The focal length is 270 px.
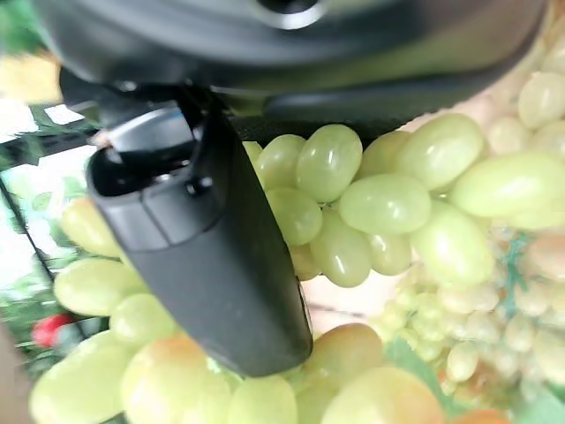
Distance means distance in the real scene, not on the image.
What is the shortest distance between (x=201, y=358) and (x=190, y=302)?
0.037m

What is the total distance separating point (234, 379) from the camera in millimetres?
86

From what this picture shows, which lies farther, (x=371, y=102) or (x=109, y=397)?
(x=109, y=397)

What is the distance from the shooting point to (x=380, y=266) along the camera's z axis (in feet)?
0.336

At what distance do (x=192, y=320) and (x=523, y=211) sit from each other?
0.355 ft

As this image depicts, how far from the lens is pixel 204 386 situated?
8.3 centimetres

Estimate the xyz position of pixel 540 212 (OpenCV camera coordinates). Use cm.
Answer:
(8.8, -0.3, 9.0)

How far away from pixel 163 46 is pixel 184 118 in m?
0.012

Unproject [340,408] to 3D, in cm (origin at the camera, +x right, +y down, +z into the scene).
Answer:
(1.7, 5.5, 7.7)

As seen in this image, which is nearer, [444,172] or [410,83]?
[410,83]

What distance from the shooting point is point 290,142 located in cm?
9.3

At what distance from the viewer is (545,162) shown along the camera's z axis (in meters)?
0.077

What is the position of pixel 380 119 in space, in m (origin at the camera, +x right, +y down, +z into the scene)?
(0.026, -0.026, 0.069)

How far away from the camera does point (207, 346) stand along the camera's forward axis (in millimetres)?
71

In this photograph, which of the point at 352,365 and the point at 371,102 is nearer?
the point at 371,102

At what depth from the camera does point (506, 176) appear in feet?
0.270

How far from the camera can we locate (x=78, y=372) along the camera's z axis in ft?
0.285

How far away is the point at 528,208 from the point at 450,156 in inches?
1.20

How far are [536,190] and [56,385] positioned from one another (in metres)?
0.161

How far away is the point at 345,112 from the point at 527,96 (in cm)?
15.9

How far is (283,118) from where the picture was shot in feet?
0.233
